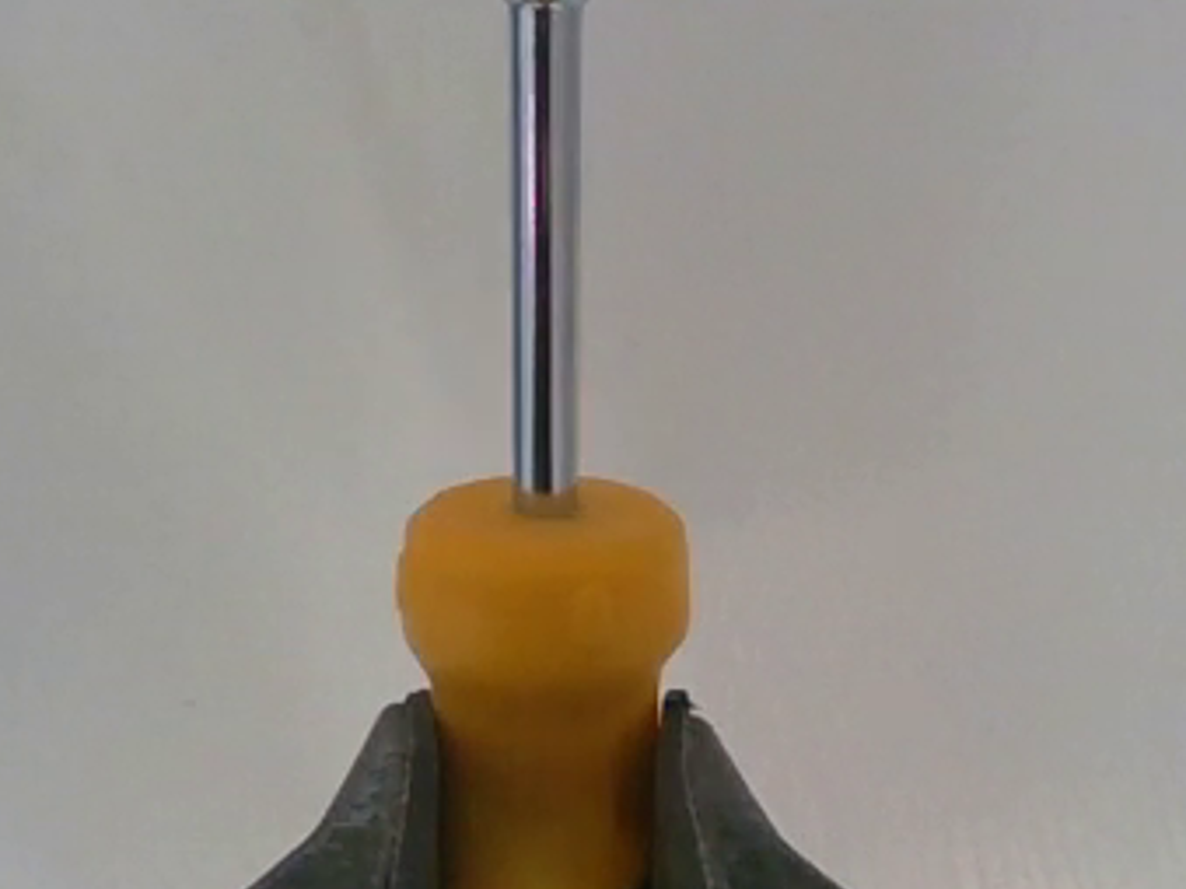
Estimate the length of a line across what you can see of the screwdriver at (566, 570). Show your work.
Physical size ≈ 2.4 cm
Edges: (400, 570), (683, 570)
Apparent size = 683 - 400 = 283 px
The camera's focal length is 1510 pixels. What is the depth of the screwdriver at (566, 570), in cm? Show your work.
Distance = focal length × physical size / apparent size = 1510 × 2.4 / 283 = 12.8 cm
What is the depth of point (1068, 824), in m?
0.243
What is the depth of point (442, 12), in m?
0.210
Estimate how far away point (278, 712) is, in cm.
24.5
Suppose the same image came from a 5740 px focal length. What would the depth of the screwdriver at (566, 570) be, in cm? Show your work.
Distance = focal length × physical size / apparent size = 5740 × 2.4 / 283 = 48.7 cm
